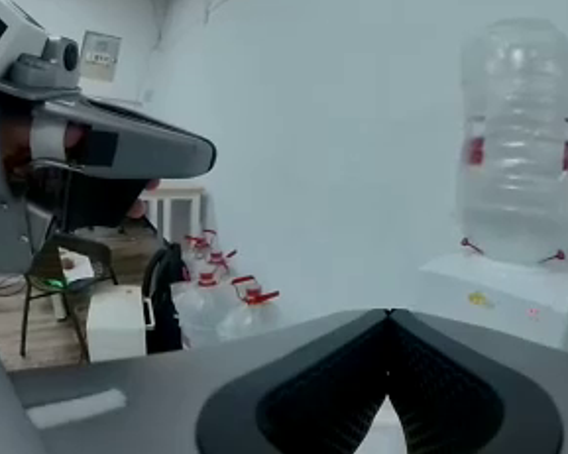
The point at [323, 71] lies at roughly 110.2 centimetres from the camera.
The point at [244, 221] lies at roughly 168.9 centimetres from the camera.
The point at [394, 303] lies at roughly 93.8 centimetres from the camera.
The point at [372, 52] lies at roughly 89.2 centimetres from the camera.
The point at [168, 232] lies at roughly 285.7 centimetres from the camera.
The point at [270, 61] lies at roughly 141.1 centimetres from the camera.
